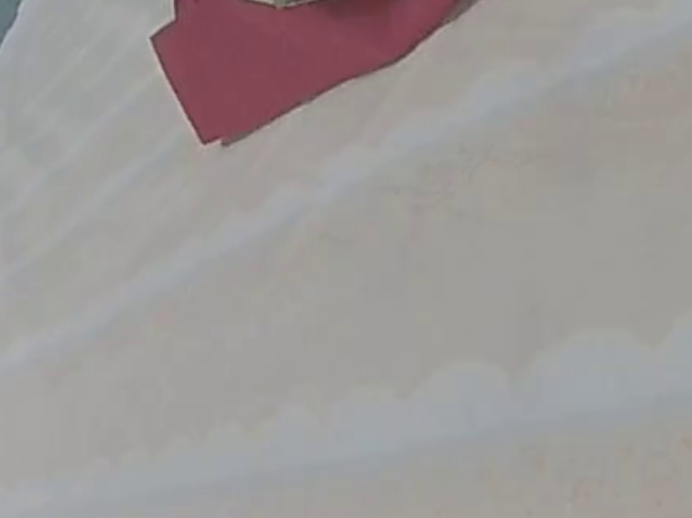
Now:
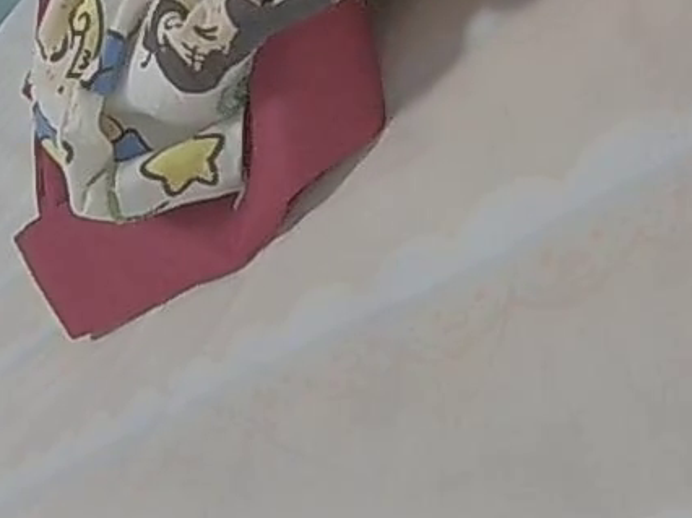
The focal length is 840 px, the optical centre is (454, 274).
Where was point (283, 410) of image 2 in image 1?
[456, 182]
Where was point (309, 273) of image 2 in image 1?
[482, 55]
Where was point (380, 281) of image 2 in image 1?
[568, 53]
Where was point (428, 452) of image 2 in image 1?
[631, 203]
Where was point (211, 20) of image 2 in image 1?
out of view
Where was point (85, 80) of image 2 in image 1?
out of view
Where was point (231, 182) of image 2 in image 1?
out of view
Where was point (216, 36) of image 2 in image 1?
out of view
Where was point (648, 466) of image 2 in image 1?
out of view
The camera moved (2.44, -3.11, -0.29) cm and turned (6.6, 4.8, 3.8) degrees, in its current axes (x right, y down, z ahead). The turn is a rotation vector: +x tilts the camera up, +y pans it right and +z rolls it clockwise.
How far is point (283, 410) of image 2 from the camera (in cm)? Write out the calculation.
In image 1: (456, 182)
Lens distortion: small
Corrected for the turn = (456, 182) rotated by (-6.6, -4.8, -3.8) degrees = (383, 281)
Shift in y = 281 − 410 = -129 px
Pixels from centre = 281 − 274 = 7 px
Depth = (focal length × move down − pixels from centre × move ahead) ÷ shift = (840 × (-3.11) − 7 × (-0.29)) ÷ (-129) = (-2612.4 − (-2.03)) ÷ (-129) = -2610.37 ÷ (-129) = 20.2 cm
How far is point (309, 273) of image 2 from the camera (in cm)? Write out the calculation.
In image 1: (482, 55)
Lens distortion: small
Corrected for the turn = (482, 55) rotated by (-6.6, -4.8, -3.8) degrees = (401, 156)
Shift in y = 156 − 273 = -117 px
Pixels from centre = 156 − 274 = -118 px
Depth = (focal length × move down − pixels from centre × move ahead) ÷ shift = (840 × (-3.11) − (-118) × (-0.29)) ÷ (-117) = (-2612.4 − 34.22) ÷ (-117) = -2646.62 ÷ (-117) = 22.6 cm
